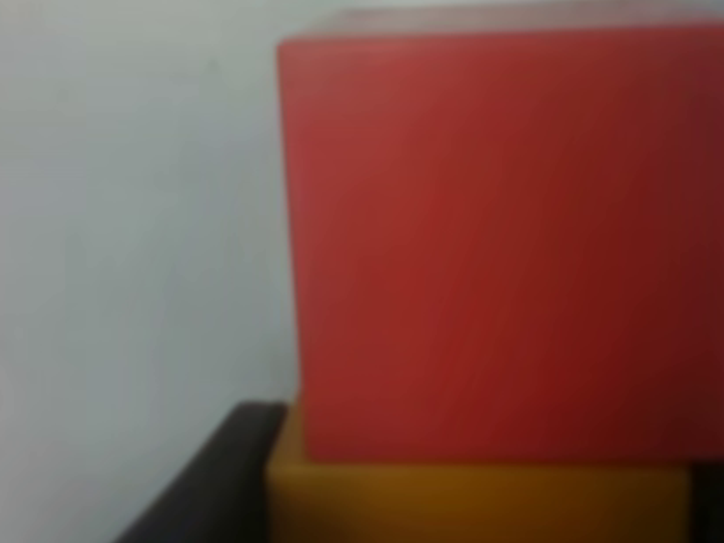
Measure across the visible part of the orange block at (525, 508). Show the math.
Actual span ~ 3.9 cm
Endpoints: (270, 508), (687, 508)
Span in the image = 687 - 270 = 417 px
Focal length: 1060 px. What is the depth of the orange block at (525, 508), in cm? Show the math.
Depth = focal length * actual span / span in the image = 1060 * 3.9 / 417 = 9.9 cm
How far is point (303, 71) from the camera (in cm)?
8.8
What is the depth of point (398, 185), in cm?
9.0
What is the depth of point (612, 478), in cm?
9.7
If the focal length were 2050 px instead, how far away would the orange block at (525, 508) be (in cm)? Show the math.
Depth = focal length * actual span / span in the image = 2050 * 3.9 / 417 = 19.2 cm
